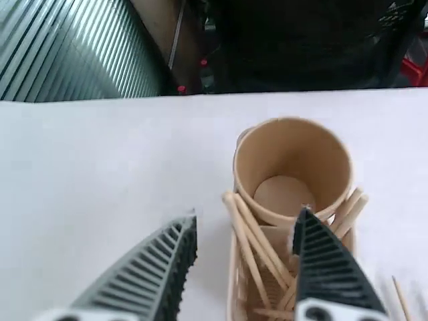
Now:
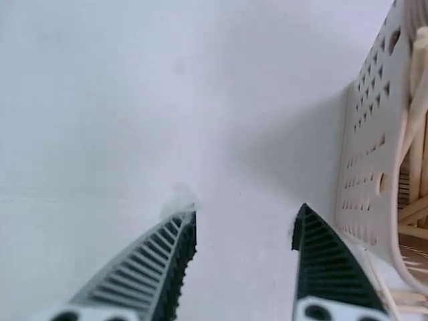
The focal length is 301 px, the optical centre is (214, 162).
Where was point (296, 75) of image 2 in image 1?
[218, 204]
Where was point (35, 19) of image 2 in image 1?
[21, 156]
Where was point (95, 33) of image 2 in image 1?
[69, 169]
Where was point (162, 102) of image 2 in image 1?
[115, 224]
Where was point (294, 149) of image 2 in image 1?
[216, 262]
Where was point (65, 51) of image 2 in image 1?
[42, 182]
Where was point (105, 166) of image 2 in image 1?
[58, 280]
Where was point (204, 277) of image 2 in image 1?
out of view
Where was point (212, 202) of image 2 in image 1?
hidden
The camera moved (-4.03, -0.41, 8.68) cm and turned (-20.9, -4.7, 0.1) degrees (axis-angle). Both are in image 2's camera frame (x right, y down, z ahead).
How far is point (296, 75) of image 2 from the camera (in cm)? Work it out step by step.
Match in image 1: (218, 204)
Lens distortion: small
Without the rotation = (218, 204) rotated by (20.9, 4.7, -0.1) degrees = (243, 93)
Shift in x = 243 - 296 = -53 px
Pixels from centre = 243 - 214 = 29 px
Depth = (focal length · move right - pixels from centre · move ahead) / shift = (301 · (-4.03) - 29 · 8.68) / (-53) = (-1213.03 - 251.72) / (-53) = -1464.75 / (-53) = 27.6 cm
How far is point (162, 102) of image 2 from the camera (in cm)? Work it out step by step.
Match in image 1: (115, 224)
Lens distortion: small
Without the rotation = (115, 224) rotated by (20.9, 4.7, -0.1) degrees = (143, 113)
Shift in x = 143 - 162 = -19 px
Pixels from centre = 143 - 214 = -71 px
Depth = (focal length · move right - pixels from centre · move ahead) / shift = (301 · (-4.03) - (-71) · 8.68) / (-19) = (-1213.03 - (-616.28)) / (-19) = -596.75 / (-19) = 31.4 cm
